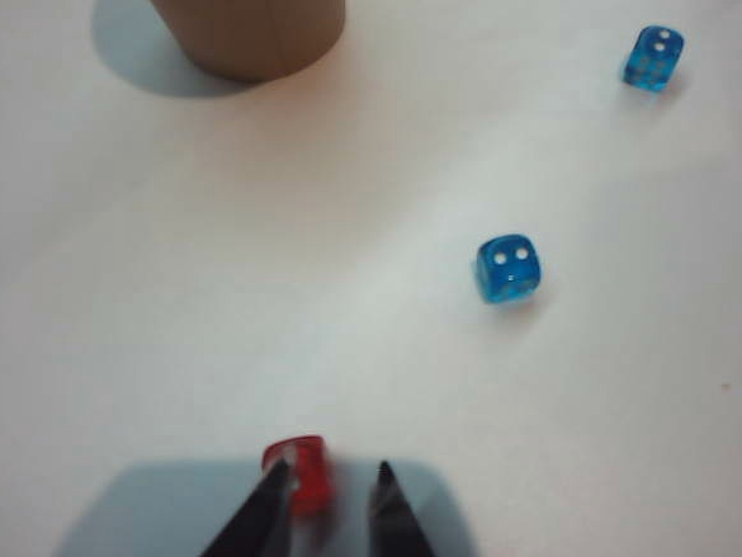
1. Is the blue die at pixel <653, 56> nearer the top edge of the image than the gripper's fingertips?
Yes.
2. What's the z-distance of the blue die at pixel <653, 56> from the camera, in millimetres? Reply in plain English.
148 mm from the camera.
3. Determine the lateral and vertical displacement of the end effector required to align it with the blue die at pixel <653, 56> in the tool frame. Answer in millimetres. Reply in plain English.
Move 77 mm to the right and 52 mm up.
